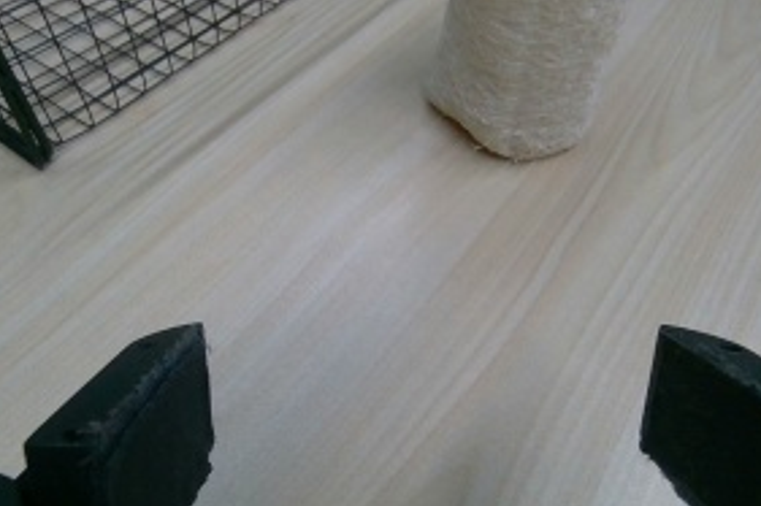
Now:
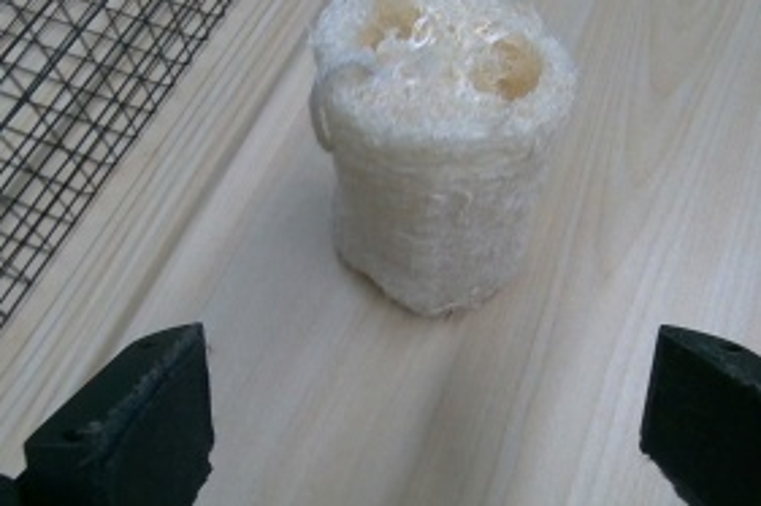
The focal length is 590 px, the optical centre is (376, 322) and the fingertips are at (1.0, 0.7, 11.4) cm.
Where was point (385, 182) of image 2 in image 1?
out of view
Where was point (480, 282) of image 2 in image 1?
[549, 133]
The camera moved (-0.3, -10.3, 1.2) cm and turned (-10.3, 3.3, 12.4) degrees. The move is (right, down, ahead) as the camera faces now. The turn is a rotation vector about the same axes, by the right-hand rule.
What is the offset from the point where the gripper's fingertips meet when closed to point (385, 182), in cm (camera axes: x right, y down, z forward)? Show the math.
In image 1: out of view, so can't triangulate
Depth ≈ 12.9 cm
Right of the camera = (x - centre x) × depth / focal length = (385 - 376) × 12.9 / 590 = 0.2 cm
Down from the camera = (y - centre y) × depth / focal length = (182 - 322) × 12.9 / 590 = -3.1 cm
From the fingertips = (right, down, depth) - fingertips = (0.2, -3.1, 12.9) - (1.0, 0.7, 11.4) = (-0.8, -3.8, 1.5) cm
Is that point where the fingertips would close? no
